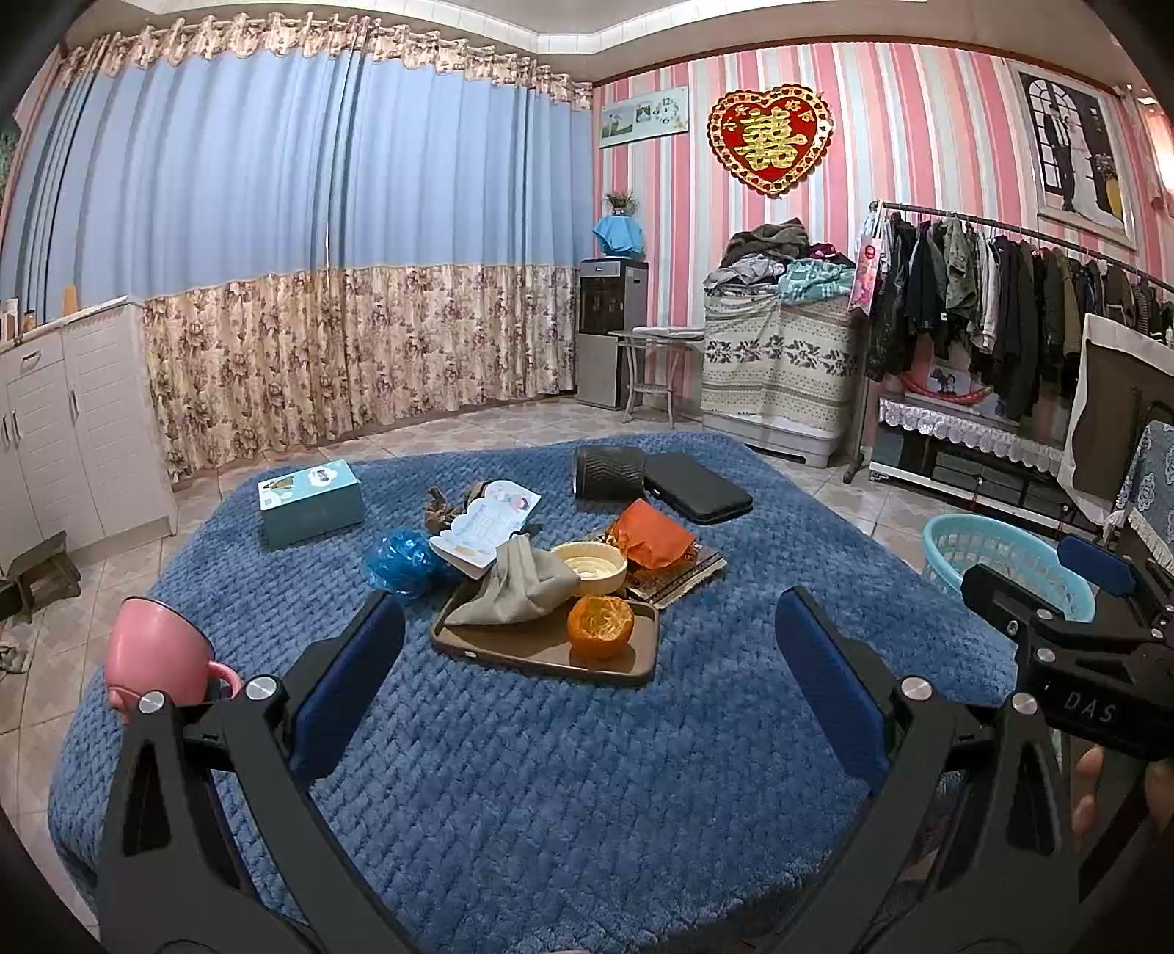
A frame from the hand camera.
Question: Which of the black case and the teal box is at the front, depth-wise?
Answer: the teal box

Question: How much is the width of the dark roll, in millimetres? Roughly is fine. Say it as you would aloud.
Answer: seventy-two millimetres

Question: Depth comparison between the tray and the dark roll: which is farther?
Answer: the dark roll

